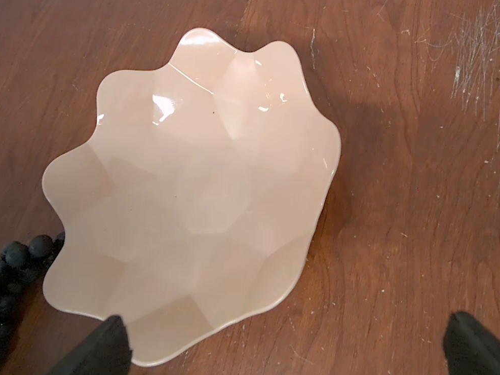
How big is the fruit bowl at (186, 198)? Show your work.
Physical size ~ 23.9 cm
Opposite edges: (51, 266), (326, 118)
Size in the image = sqrt((326 - 51)**2 + (266 - 118)**2) = 312 px
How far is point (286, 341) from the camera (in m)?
0.26
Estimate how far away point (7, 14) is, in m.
0.56
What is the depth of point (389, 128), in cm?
31.0
